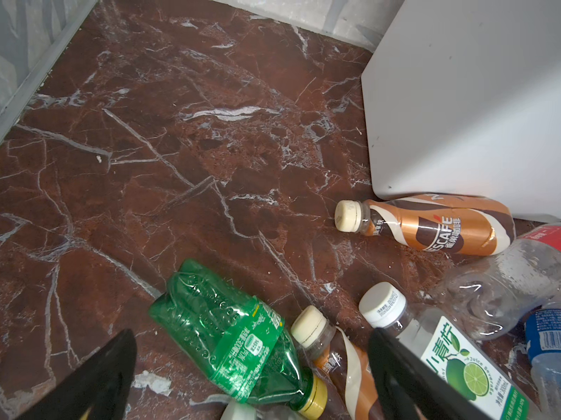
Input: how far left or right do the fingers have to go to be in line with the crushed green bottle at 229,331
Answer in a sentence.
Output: The arm's lateral step to align the jaws with the crushed green bottle at 229,331 is 1.7 centimeters left.
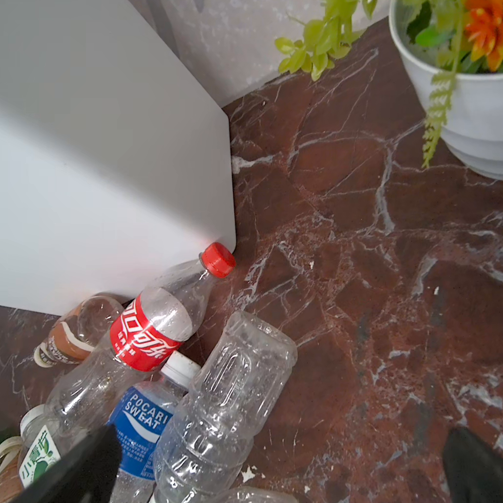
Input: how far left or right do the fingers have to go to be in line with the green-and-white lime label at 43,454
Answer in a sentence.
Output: The arm's lateral step to align the jaws with the green-and-white lime label at 43,454 is 23.7 centimeters left.
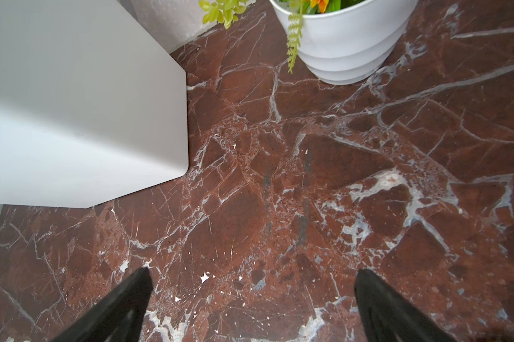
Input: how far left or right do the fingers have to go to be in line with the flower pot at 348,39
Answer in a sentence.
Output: The arm's lateral step to align the jaws with the flower pot at 348,39 is 8.2 centimeters right.
